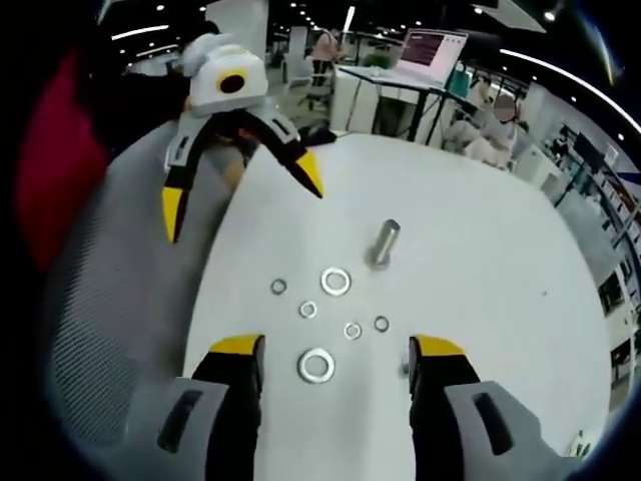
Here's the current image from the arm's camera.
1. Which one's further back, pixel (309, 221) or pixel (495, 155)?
pixel (495, 155)
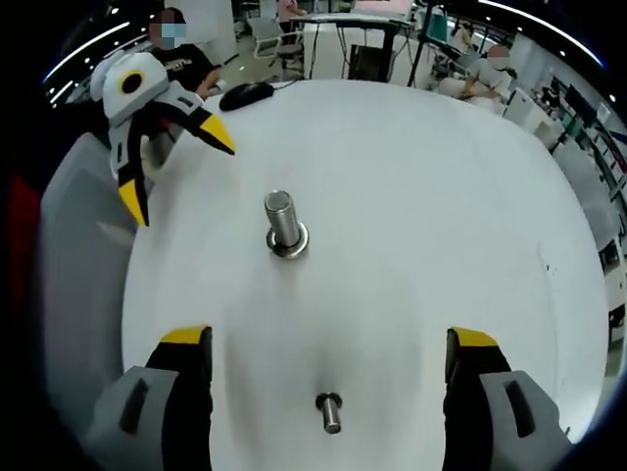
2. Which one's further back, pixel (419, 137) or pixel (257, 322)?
pixel (419, 137)
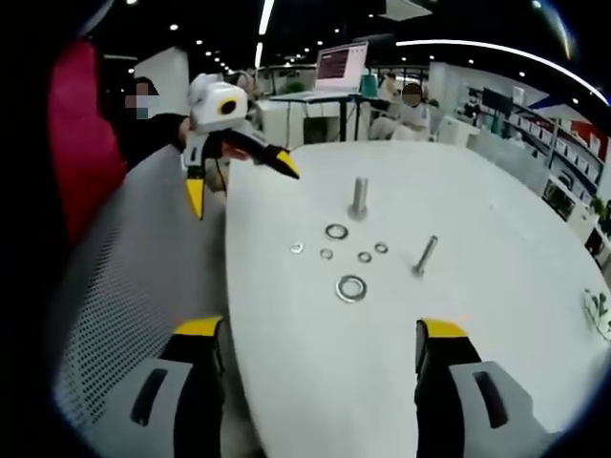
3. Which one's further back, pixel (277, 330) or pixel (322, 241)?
pixel (322, 241)
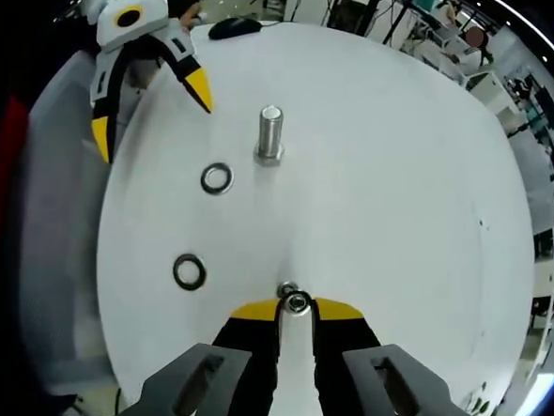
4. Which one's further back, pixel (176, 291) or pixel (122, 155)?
pixel (122, 155)
